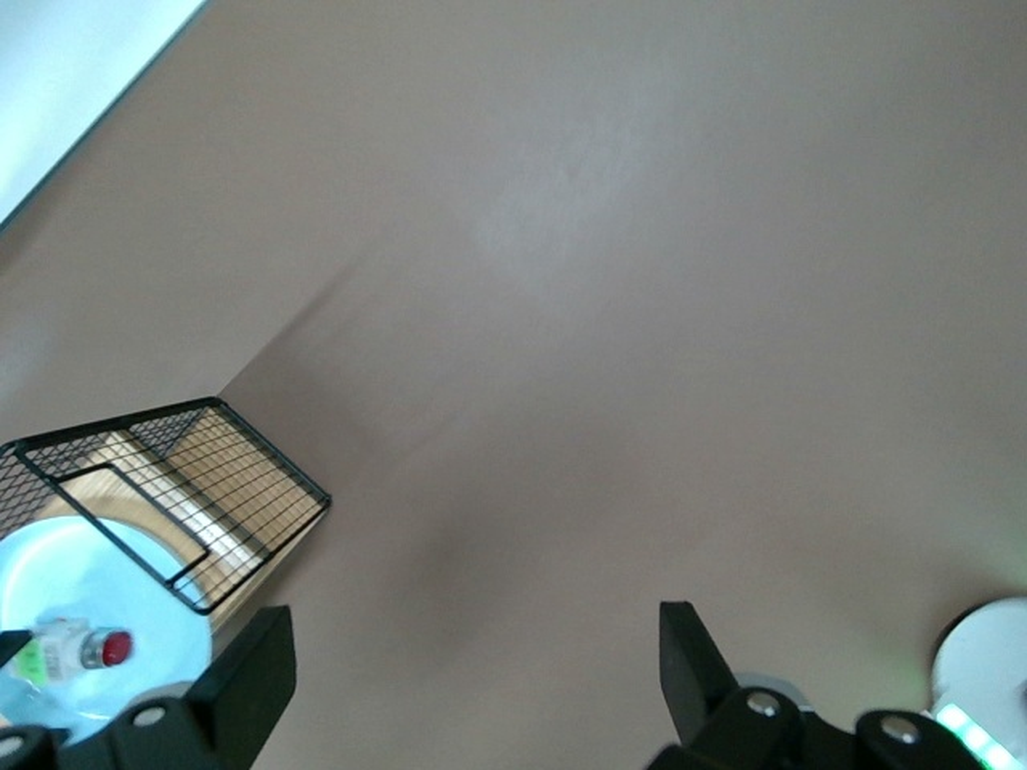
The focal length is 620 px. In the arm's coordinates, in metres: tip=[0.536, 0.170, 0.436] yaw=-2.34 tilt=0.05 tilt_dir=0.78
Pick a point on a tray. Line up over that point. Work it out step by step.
Tray: at (241, 482)
Where the gripper would land: (525, 396)
Error right in the image: about -0.241 m
Error up in the image: about -0.058 m
Image right, in the arm's axes = (cos(yaw), sin(yaw)) = (cos(-2.34), sin(-2.34)) = (-0.696, -0.718)
Image up, in the arm's axes = (-sin(yaw), cos(yaw)) = (0.718, -0.696)
Move = error right * image right + error up * image up = -0.241 * (-0.696, -0.718) + (-0.058) * (0.718, -0.696) = (0.126, 0.213) m
New position = tip + move = (0.536, 0.170) + (0.126, 0.213) = (0.662, 0.383) m
Length of the move = sqrt(0.126^2 + 0.213^2) = 0.247 m
Lined up already (within 0.02 m)? 0.247 >= 0.02, so no
